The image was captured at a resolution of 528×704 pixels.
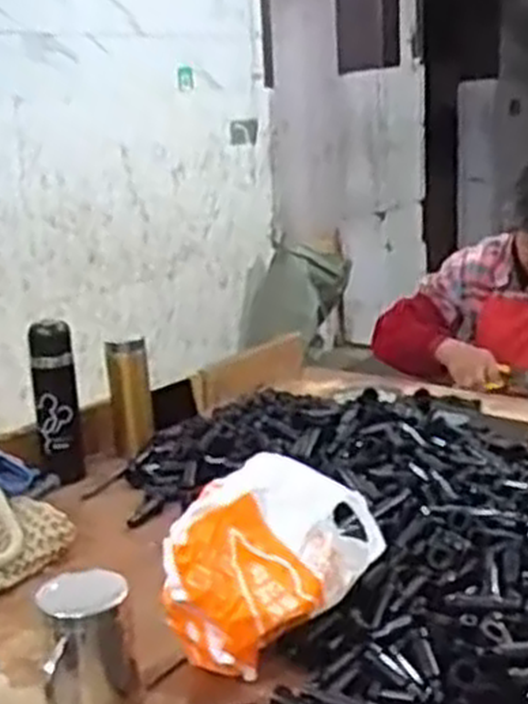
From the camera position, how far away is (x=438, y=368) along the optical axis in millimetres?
1821

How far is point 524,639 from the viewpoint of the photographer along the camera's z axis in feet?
2.574

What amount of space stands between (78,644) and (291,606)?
18.3 centimetres

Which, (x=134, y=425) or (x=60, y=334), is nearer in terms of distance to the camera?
(x=60, y=334)

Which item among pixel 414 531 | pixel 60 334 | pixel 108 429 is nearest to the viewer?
pixel 414 531

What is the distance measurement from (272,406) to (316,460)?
0.551 feet

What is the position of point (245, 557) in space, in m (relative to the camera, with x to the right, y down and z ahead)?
(-0.016, 0.179, 0.817)

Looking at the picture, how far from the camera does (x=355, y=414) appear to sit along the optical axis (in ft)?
4.151

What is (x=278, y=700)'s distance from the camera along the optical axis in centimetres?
77.1

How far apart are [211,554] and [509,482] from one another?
1.463ft

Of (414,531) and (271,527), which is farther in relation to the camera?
(414,531)

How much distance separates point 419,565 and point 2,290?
220.8 centimetres

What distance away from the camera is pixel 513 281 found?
1785 millimetres

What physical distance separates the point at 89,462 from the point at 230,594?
639 millimetres

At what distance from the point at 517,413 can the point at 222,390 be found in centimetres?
48.2

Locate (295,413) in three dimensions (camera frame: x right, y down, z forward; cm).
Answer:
(4.4, 8.6, 132.4)

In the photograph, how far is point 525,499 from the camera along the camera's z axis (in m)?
1.068

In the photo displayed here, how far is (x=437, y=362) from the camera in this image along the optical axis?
1.827m

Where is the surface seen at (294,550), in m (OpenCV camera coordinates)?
(0.027, 0.177, 0.836)

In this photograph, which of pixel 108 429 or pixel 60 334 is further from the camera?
pixel 108 429

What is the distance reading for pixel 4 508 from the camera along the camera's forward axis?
1094mm

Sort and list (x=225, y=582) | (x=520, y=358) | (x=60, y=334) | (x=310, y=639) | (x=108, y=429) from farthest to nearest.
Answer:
1. (x=520, y=358)
2. (x=108, y=429)
3. (x=60, y=334)
4. (x=310, y=639)
5. (x=225, y=582)

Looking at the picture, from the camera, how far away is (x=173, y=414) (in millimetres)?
1538
